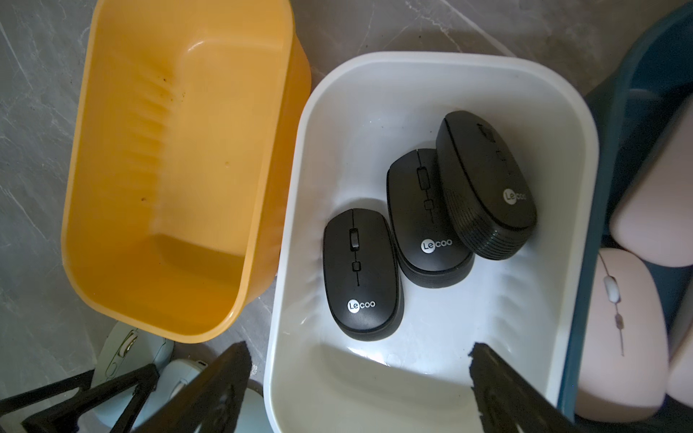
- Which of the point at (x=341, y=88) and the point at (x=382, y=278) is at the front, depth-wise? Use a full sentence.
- Of the point at (x=341, y=88) and the point at (x=382, y=278), the camera is closer to the point at (x=341, y=88).
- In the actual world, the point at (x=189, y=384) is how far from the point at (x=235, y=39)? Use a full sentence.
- The actual distance between the point at (x=189, y=384) and the point at (x=235, y=39) is close to 26.1 centimetres.
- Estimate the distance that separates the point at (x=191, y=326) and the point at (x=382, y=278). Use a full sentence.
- The real-world distance between the point at (x=191, y=326) and the point at (x=382, y=278) is approximately 14.1 centimetres.
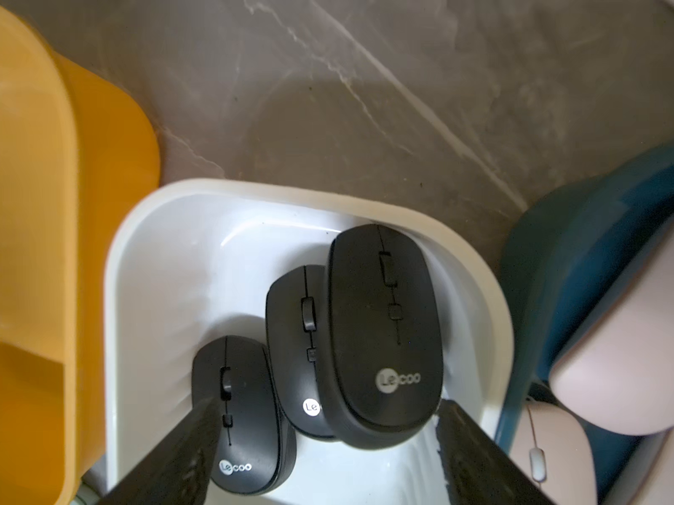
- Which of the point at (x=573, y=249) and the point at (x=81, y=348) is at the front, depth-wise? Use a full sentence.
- Of the point at (x=573, y=249) and the point at (x=81, y=348), the camera is closer to the point at (x=573, y=249).
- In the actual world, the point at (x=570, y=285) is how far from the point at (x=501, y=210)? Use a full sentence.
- The actual distance between the point at (x=570, y=285) and the point at (x=501, y=210) is close to 5.0 centimetres.
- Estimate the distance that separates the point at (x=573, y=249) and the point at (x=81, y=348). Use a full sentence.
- The real-world distance between the point at (x=573, y=249) and the point at (x=81, y=348) is approximately 20.0 centimetres.
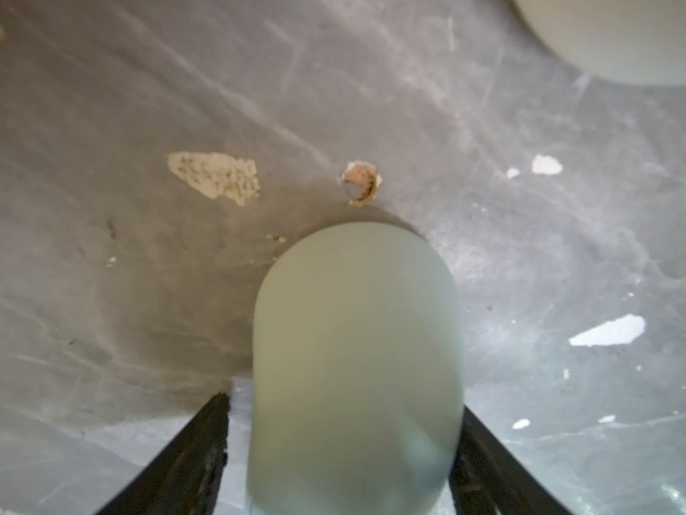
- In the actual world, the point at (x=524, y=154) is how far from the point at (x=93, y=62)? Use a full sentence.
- The actual distance between the point at (x=524, y=154) and the point at (x=93, y=62) is close to 10.5 centimetres.
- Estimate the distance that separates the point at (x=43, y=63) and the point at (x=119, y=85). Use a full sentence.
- The real-world distance between the point at (x=43, y=63) and the point at (x=119, y=85) is approximately 1.5 centimetres.
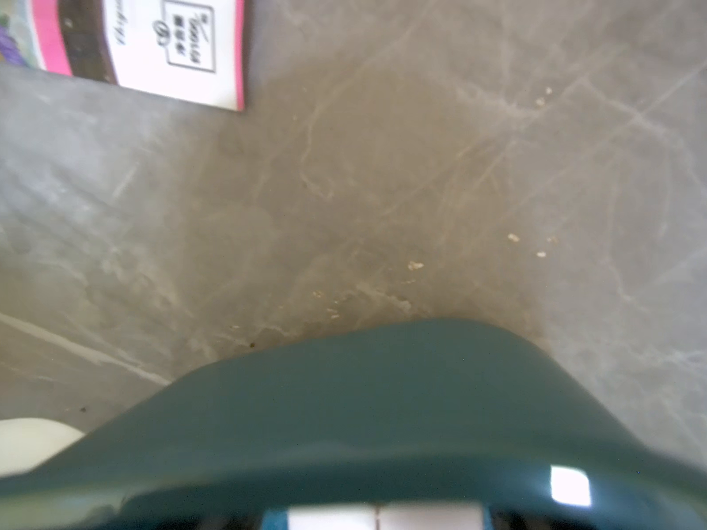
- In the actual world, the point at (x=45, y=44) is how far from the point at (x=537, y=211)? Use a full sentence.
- The actual distance between the point at (x=45, y=44) and the point at (x=537, y=211) is close to 15.0 centimetres.
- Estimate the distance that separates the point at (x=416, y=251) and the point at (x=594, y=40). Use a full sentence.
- The real-world distance between the point at (x=416, y=251) and the point at (x=594, y=40) is approximately 6.4 centimetres.
